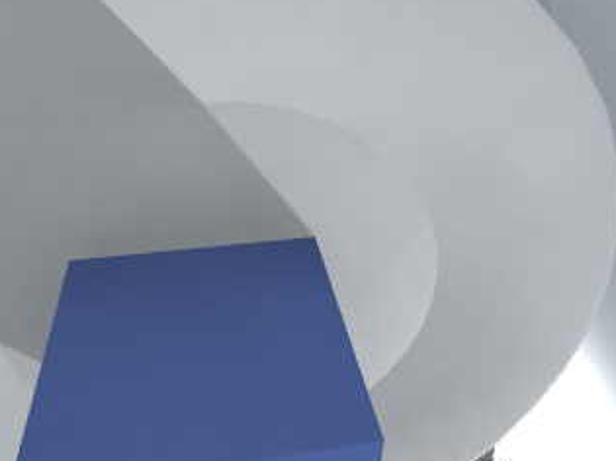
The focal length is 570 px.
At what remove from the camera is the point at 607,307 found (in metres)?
0.247

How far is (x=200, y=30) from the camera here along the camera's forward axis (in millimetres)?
141

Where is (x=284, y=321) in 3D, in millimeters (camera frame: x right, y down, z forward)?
(-6, 25, 158)

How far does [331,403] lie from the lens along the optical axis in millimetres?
135

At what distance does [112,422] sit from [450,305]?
0.440 ft

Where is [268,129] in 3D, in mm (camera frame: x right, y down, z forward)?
(-11, -30, 167)

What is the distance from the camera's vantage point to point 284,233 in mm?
189

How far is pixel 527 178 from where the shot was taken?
18.1 cm

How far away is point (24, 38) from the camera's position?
132 millimetres

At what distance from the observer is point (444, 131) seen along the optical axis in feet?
0.564

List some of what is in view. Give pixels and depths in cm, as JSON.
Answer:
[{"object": "block", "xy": [202, 422], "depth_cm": 13.1}, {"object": "plate", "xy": [184, 133], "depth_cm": 16.3}]

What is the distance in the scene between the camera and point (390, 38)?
0.148 m
